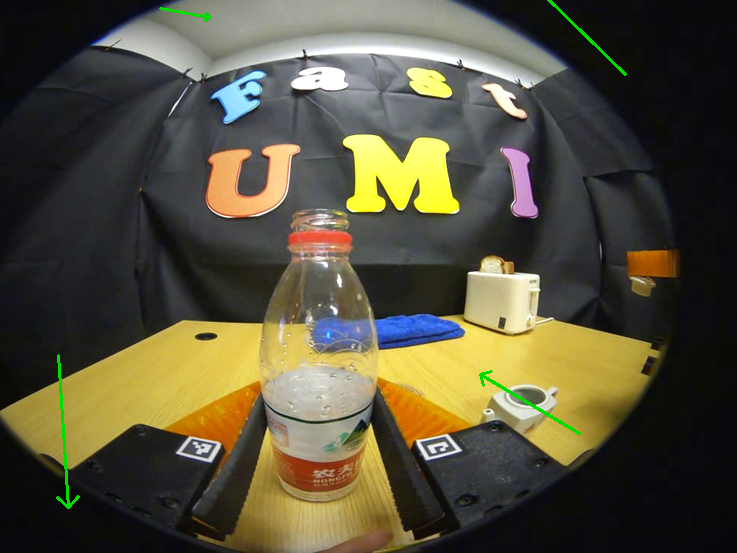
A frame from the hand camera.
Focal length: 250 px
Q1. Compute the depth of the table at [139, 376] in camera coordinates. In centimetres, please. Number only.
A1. 19.6

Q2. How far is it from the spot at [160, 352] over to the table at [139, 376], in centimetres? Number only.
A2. 10.8

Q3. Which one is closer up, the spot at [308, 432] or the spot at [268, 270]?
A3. spot at [308, 432]

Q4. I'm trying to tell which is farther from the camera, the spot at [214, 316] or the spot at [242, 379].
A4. spot at [214, 316]

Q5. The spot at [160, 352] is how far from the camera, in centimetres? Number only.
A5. 29.2

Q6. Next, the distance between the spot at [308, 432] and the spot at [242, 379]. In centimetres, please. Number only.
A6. 24.6

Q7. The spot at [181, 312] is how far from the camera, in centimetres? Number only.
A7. 54.5

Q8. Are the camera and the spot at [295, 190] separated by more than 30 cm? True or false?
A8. true

